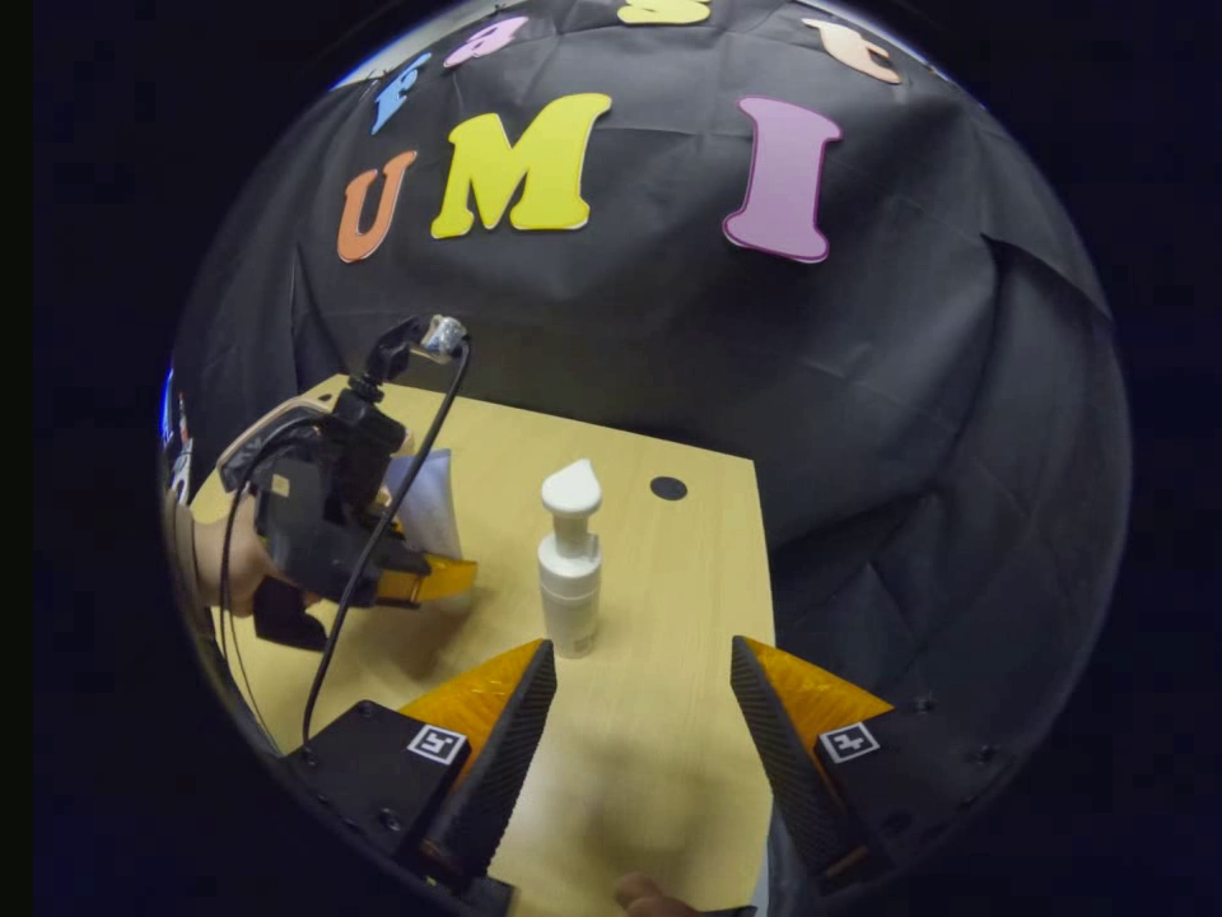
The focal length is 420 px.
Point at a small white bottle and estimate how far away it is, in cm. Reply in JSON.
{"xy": [568, 552], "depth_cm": 27.4}
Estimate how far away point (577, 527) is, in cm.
25.5
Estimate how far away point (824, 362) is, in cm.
59.9
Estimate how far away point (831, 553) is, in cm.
84.8
